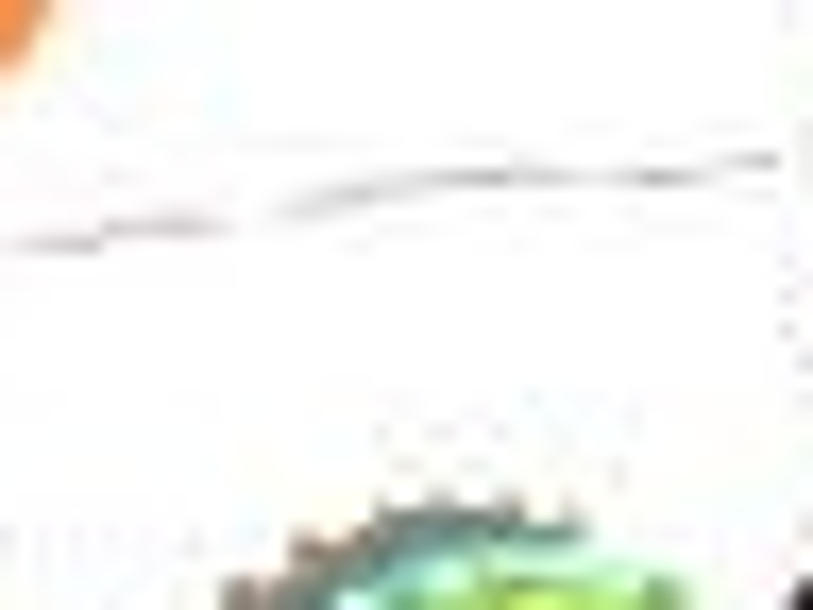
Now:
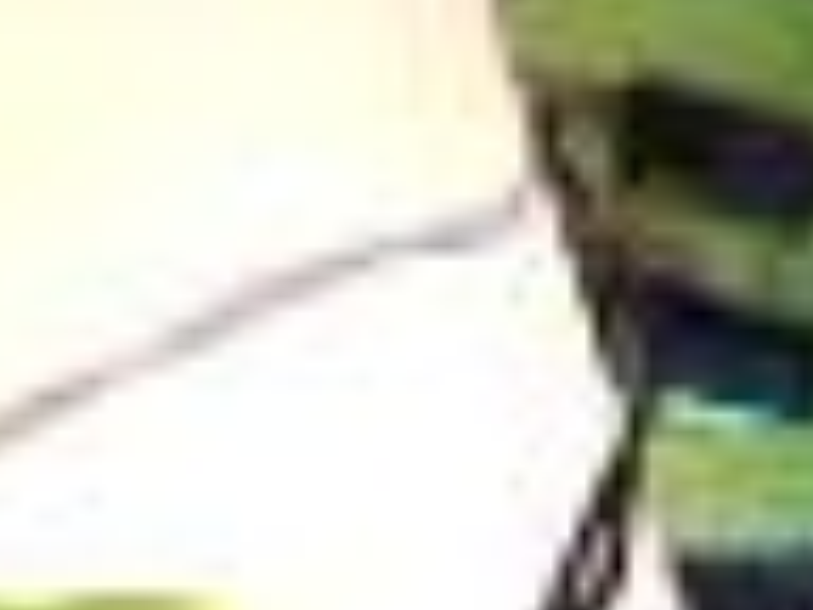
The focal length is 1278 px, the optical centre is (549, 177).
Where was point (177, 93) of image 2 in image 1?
[593, 34]
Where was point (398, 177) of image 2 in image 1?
[756, 158]
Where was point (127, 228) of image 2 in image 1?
[523, 153]
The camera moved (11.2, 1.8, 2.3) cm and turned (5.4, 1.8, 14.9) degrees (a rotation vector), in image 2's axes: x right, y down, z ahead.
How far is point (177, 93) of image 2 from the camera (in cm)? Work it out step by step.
Match in image 1: (593, 34)
Lens distortion: small
With the camera's turn undone = (593, 34) rotated by (-5.4, -1.8, -14.9) degrees = (531, 152)
Shift in x = 531 - 177 = 354 px
Pixels from centre = 531 - 549 = -18 px
Depth = (focal length * move right - pixels from centre * move ahead) / shift = (1278 * 11.2 - (-18) * 2.3) / 354 = (14313.6 - (-41.4)) / 354 = 14355 / 354 = 40.6 cm
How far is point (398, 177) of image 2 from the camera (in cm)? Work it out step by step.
Match in image 1: (756, 158)
Lens distortion: small
With the camera's turn undone = (756, 158) rotated by (-5.4, -1.8, -14.9) degrees = (719, 230)
Shift in x = 719 - 398 = 321 px
Pixels from centre = 719 - 549 = 170 px
Depth = (focal length * move right - pixels from centre * move ahead) / shift = (1278 * 11.2 - 170 * 2.3) / 321 = (14313.6 - 391) / 321 = 13922.6 / 321 = 43.4 cm
